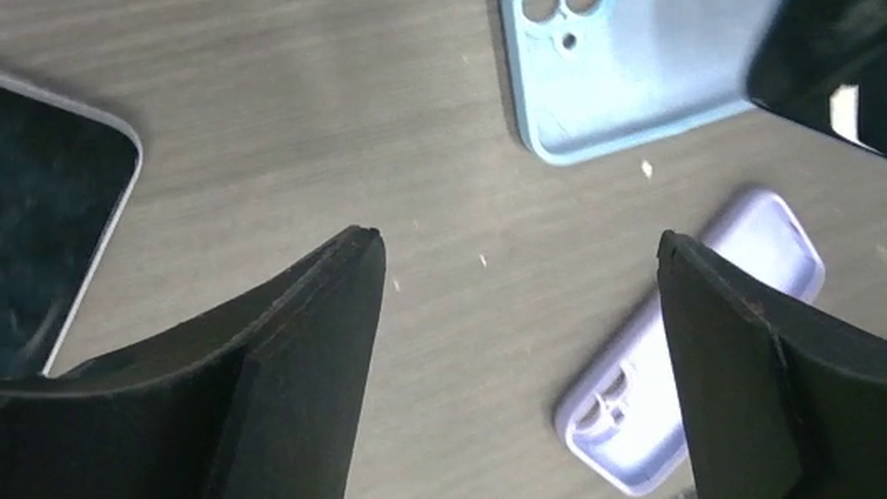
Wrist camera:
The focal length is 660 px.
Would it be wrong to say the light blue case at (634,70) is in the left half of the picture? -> Yes
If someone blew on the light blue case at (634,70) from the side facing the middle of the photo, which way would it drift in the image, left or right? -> Right
